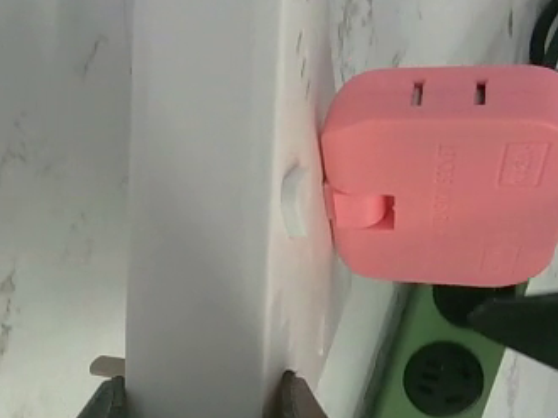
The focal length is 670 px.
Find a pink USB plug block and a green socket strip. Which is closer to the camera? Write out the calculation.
Pink USB plug block: pixel (452, 165), depth ~ 15.0 cm
Green socket strip: pixel (442, 368), depth ~ 31.4 cm
Comparison: 15.0 < 31.4
Closer: pink USB plug block
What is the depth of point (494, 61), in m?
0.331
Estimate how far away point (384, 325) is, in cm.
33.2
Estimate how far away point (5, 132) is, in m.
0.167
